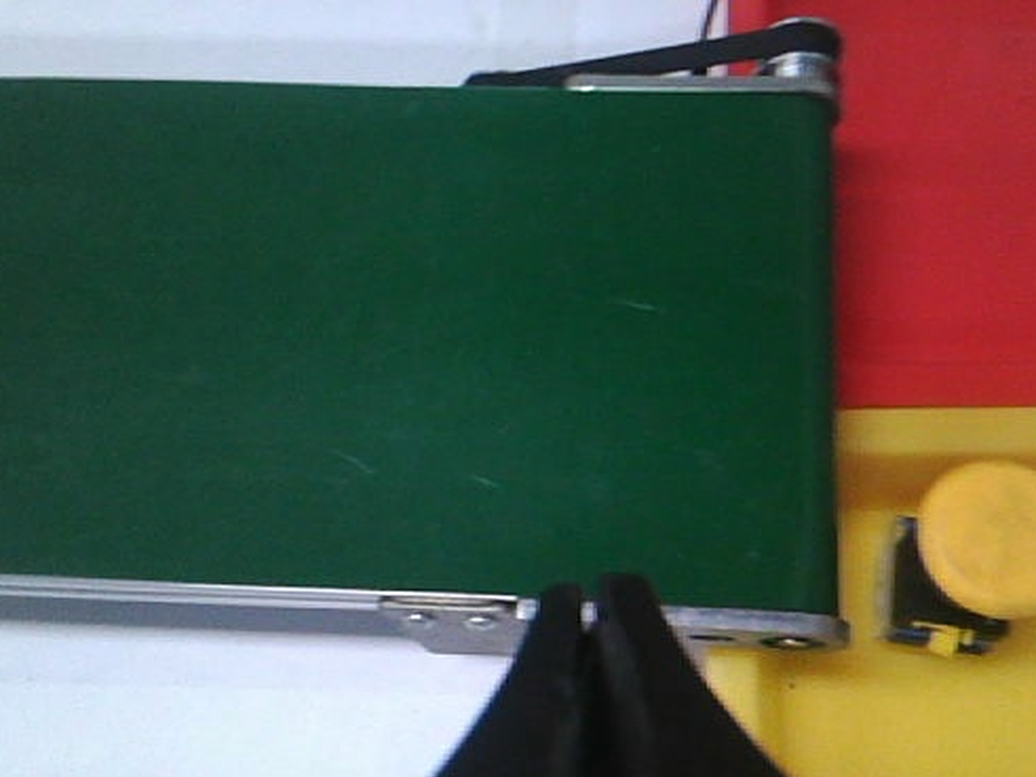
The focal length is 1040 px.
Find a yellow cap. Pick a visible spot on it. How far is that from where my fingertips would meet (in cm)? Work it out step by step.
Where the fingertips would meet: at (613, 666), depth: about 11.7 cm
Yellow cap: at (999, 531), depth: about 24.1 cm
Forward = object depth - fingertip depth = 24.1 - 11.7 = 12.4 cm
Right of the fingertips: about 9.2 cm
Down from the fingertips: about 0.3 cm
Distance = sqrt(forward^2 + right^2 + down^2) = sqrt(12.4^2 + 9.2^2 + 0.3^2) = 15.4 cm
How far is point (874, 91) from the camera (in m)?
0.38
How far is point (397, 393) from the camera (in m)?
0.27
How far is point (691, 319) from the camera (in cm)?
27.4
